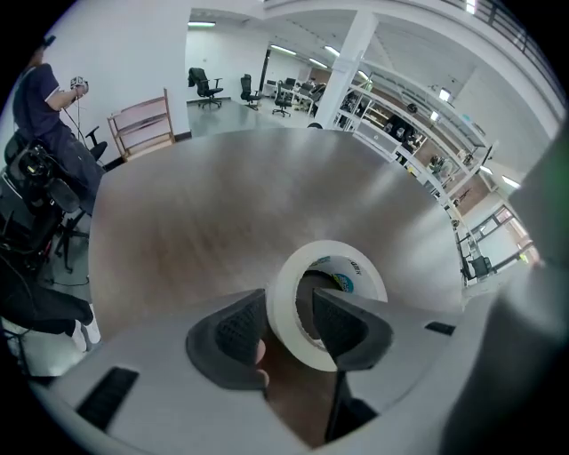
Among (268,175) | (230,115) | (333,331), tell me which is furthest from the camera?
(230,115)

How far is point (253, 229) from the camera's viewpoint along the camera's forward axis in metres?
0.17

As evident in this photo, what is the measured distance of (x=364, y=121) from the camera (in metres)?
0.57

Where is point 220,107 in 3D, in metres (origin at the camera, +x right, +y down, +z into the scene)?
(-1.808, -3.162, 2.697)

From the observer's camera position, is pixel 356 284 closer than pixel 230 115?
Yes

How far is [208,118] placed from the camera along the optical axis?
2.15 metres

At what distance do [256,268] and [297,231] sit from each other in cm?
7.7

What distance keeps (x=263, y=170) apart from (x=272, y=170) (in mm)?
18

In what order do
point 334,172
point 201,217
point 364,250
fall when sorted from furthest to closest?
point 334,172 → point 364,250 → point 201,217

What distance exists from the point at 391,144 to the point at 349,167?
472mm

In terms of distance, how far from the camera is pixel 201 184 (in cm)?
19.5

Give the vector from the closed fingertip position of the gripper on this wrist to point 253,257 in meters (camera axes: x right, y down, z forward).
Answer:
(-0.048, -0.015, 0.046)

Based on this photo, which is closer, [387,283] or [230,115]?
[387,283]

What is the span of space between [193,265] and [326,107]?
248.9cm

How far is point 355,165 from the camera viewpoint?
0.37m

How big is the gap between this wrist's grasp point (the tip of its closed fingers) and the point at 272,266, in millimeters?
51

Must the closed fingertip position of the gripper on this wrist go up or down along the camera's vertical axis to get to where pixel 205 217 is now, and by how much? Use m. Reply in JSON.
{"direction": "up", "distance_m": 0.064}

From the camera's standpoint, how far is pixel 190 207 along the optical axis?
16.9 cm

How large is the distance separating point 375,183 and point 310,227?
0.30 m

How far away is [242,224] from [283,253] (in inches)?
2.65

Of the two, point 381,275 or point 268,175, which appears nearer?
point 381,275

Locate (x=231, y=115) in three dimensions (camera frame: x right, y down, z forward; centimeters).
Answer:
(-128.6, -253.0, 246.3)

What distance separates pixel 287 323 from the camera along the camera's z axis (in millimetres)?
77

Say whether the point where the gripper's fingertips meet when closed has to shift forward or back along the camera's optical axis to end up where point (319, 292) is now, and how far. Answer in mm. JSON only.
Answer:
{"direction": "back", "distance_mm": 26}

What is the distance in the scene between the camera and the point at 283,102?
369.1 cm

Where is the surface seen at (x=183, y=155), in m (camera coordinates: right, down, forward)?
(-0.222, -0.151, 0.226)

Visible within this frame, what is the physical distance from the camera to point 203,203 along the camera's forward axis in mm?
178
